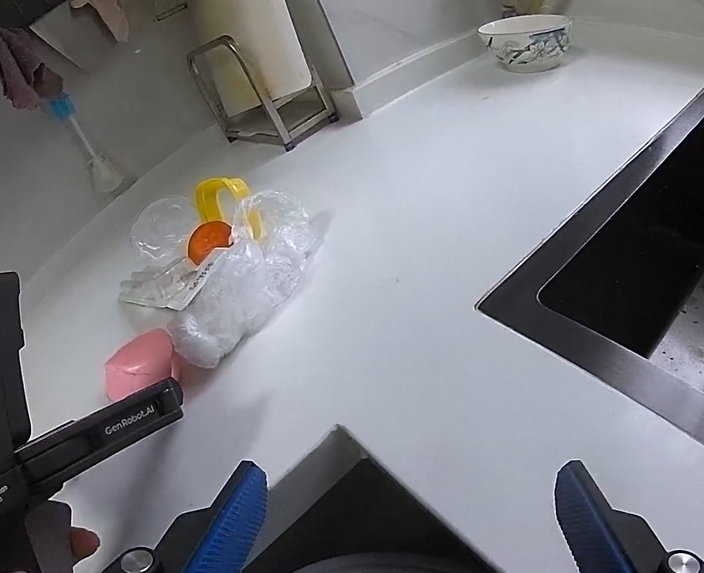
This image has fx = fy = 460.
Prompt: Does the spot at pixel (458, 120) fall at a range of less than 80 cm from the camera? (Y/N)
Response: Y

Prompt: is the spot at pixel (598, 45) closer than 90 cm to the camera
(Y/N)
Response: Y

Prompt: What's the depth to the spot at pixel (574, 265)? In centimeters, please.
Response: 24 cm

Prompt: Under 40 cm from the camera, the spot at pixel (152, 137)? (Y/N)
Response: N

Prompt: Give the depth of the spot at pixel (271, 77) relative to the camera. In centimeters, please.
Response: 47 cm

